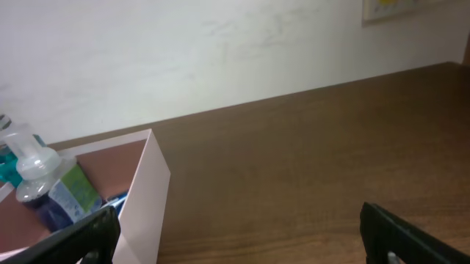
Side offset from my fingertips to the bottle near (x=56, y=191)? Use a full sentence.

With respect to the gripper tips, the lateral displacement of the bottle near (x=56, y=191) is 21.8cm to the left.

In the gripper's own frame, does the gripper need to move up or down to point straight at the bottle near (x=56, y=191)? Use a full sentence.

To aim directly at the bottle near (x=56, y=191), the end effector must shift, in its own frame, down.

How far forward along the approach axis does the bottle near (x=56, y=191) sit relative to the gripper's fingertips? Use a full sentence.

The approach depth from the fingertips to the bottle near (x=56, y=191) is about 15.9cm.

